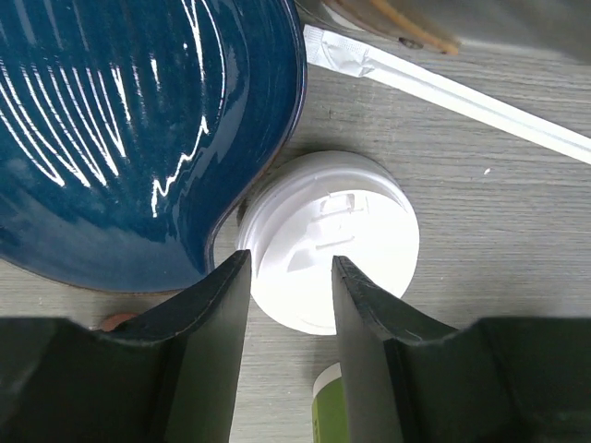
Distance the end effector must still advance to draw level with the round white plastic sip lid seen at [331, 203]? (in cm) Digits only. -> 2.4
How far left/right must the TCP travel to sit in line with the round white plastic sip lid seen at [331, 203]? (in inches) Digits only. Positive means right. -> +0.7
